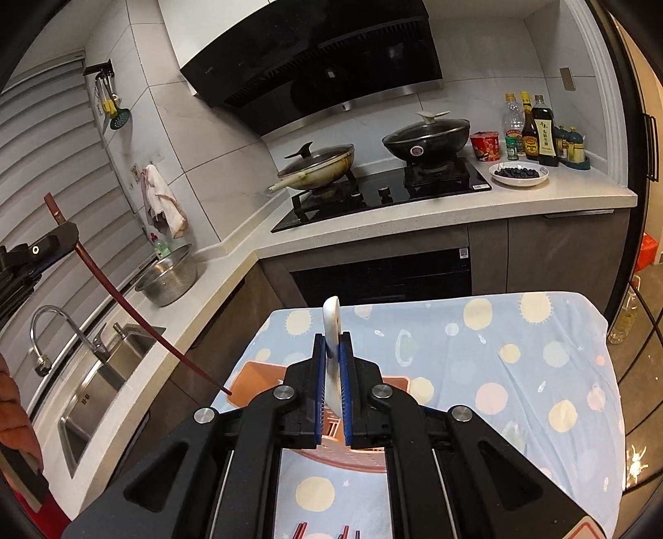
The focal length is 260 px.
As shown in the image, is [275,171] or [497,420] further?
[275,171]

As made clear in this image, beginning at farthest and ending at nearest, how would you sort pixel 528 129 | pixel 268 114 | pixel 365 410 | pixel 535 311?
pixel 268 114
pixel 528 129
pixel 535 311
pixel 365 410

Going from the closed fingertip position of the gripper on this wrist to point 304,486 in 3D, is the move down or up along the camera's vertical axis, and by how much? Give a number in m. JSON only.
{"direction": "down", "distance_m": 0.233}

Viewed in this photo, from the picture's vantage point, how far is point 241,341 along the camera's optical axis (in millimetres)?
763

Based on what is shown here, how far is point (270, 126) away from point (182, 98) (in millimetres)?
459

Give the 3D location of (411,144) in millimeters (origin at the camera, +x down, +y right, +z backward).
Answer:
(-402, 233, -668)

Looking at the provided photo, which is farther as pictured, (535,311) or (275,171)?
(275,171)

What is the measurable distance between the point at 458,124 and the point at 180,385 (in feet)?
3.616

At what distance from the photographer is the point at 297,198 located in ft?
3.178

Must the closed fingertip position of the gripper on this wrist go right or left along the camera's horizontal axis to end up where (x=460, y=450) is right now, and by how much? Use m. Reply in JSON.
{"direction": "right", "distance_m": 0.034}

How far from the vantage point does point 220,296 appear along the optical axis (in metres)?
0.694

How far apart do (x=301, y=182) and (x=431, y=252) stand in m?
0.502

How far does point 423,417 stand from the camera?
0.066 metres

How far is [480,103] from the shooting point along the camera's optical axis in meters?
0.774

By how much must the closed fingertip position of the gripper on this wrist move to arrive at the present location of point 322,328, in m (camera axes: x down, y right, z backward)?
(0.058, -0.022, -0.352)

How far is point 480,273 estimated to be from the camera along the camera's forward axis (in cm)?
67.6

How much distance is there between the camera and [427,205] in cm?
64.8

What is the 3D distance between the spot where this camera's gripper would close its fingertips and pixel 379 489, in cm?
24.0

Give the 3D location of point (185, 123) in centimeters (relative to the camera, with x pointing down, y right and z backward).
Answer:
(-58.0, -55.5, -71.5)

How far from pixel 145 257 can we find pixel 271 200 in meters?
0.686

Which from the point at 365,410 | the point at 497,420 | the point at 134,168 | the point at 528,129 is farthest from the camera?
the point at 134,168

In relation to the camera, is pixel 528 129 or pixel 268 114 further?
pixel 268 114

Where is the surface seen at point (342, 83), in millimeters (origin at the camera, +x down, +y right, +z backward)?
(-787, 38, -816)

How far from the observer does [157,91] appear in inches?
22.43

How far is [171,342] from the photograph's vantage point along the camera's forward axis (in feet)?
1.790

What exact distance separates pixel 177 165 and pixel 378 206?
2.315 ft

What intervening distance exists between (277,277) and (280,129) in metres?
0.721
